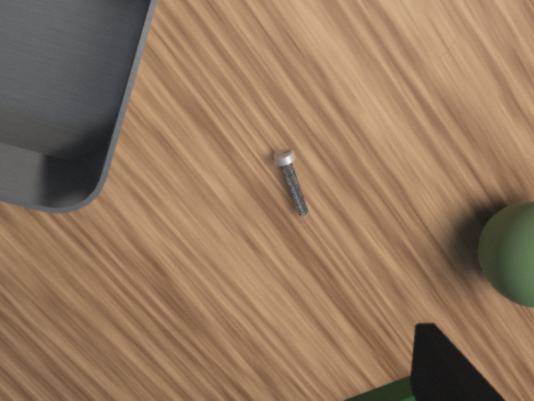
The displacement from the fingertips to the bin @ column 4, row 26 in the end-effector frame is 77 mm to the left, 22 mm up and 245 mm forward.
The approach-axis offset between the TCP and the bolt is 251 mm.
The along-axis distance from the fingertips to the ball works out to 219 mm.
